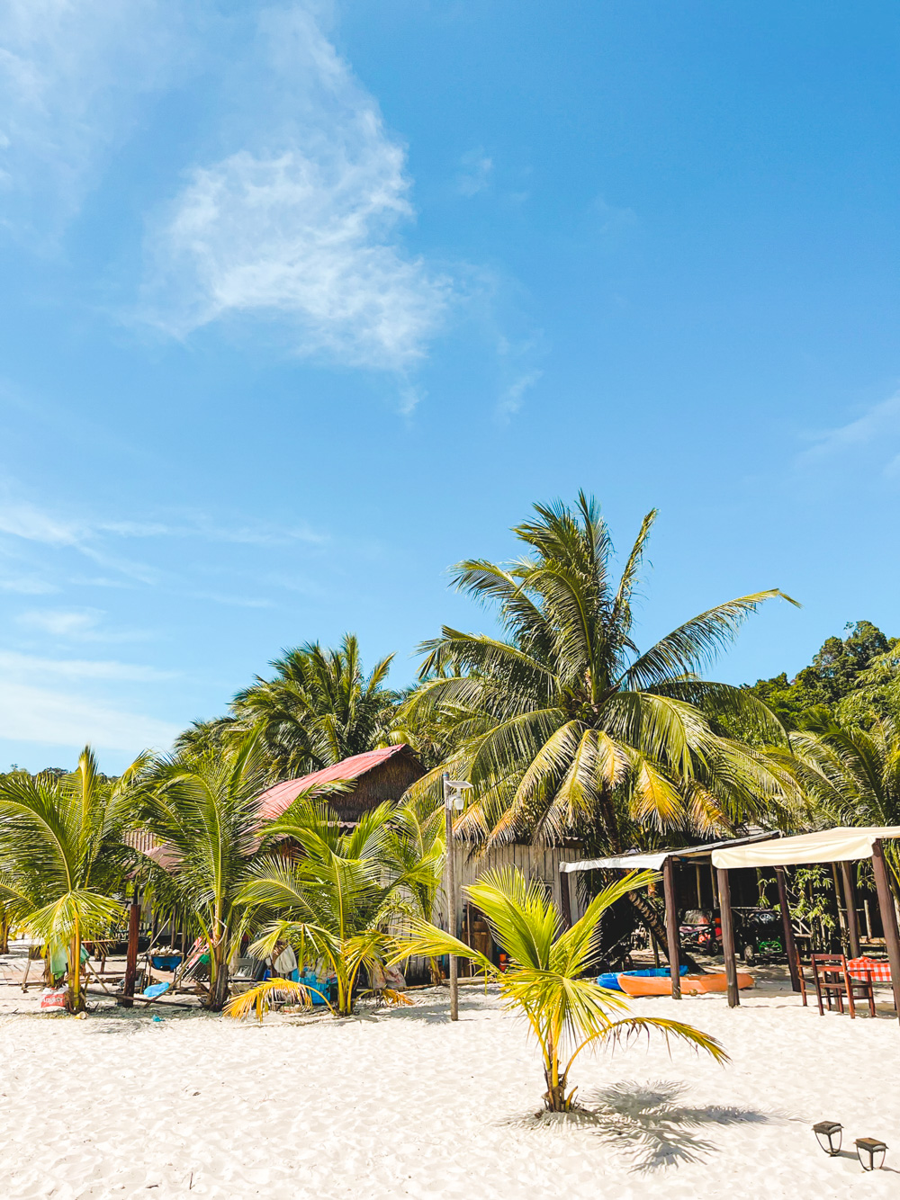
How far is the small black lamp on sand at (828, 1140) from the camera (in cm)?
504.3
